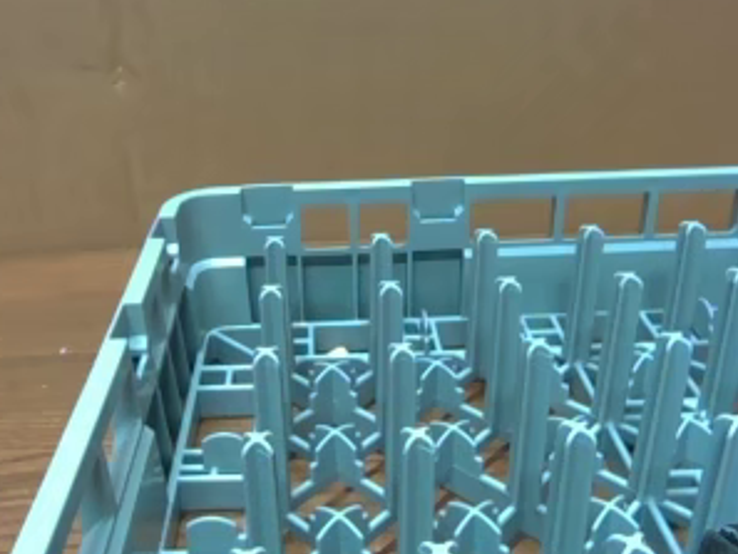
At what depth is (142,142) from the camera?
0.59m

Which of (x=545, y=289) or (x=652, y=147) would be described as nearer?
(x=545, y=289)

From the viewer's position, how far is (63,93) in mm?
567

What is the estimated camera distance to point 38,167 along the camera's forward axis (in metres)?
0.59

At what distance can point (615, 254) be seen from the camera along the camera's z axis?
0.46 meters

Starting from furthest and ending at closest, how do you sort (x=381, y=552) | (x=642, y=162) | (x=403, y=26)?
(x=642, y=162)
(x=403, y=26)
(x=381, y=552)

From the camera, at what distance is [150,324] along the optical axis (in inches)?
12.83

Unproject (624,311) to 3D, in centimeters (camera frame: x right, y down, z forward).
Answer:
(11.8, 1.6, 38.2)

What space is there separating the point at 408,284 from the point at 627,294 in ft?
0.43

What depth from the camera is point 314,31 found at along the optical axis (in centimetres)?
56.0

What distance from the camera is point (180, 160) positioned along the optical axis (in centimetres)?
59.4

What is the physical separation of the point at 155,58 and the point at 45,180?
0.13 metres

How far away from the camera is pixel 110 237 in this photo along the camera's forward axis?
2.031 ft

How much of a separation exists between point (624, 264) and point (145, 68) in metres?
0.35

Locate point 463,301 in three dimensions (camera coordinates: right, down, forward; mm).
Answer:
(54, 14, 478)

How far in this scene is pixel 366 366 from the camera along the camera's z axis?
17.39 inches

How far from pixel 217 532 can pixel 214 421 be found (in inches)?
3.92

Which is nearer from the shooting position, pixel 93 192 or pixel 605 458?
pixel 605 458

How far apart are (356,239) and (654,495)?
0.651 feet

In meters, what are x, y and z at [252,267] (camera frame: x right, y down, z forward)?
(-0.066, -0.006, 0.450)

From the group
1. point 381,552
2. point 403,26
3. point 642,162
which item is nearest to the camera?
point 381,552

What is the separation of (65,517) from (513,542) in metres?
0.20

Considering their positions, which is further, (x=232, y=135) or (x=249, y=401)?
(x=232, y=135)
